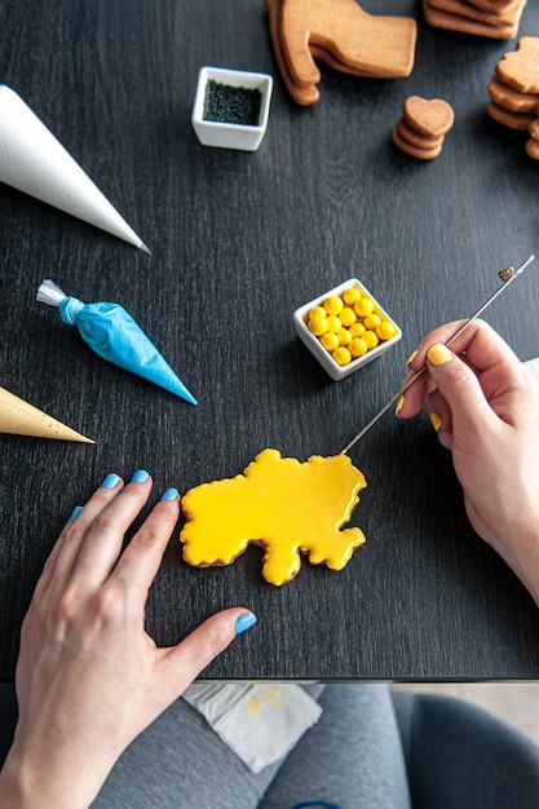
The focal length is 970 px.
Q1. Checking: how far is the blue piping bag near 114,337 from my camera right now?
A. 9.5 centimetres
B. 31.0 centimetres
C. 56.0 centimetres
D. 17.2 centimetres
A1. C.

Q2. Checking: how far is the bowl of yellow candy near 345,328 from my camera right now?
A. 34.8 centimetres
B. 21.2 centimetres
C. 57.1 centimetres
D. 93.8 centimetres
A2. C.

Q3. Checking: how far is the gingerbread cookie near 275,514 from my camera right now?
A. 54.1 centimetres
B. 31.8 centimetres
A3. A.

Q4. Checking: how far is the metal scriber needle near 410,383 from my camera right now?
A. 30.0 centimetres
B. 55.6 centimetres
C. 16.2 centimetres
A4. B.

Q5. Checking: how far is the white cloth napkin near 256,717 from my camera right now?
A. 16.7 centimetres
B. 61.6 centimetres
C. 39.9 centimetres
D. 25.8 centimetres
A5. B.

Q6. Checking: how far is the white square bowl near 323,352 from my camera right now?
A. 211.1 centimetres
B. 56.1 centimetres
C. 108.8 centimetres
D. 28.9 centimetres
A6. B.

